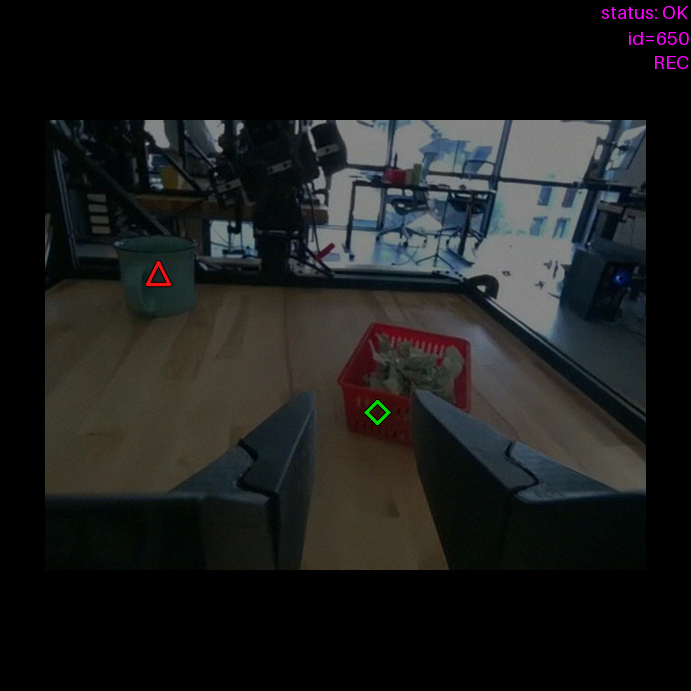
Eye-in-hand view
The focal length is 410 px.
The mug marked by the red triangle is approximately 9.7 centimetres in width.
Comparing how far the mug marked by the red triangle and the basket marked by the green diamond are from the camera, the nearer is the basket.
